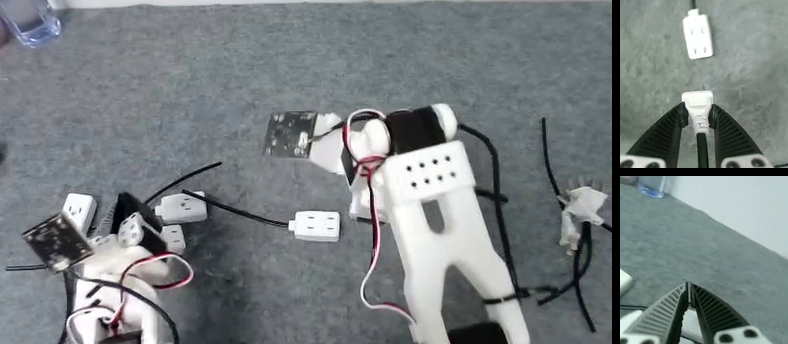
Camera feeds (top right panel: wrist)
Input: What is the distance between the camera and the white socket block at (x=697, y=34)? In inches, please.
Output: 8.0
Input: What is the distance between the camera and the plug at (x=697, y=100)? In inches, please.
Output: 5.2
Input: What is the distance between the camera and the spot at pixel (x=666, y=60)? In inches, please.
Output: 8.5
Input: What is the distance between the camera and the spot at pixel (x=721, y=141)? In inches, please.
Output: 3.7
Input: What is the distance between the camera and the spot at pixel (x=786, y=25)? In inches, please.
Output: 8.7
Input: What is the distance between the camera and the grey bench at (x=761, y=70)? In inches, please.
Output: 9.5
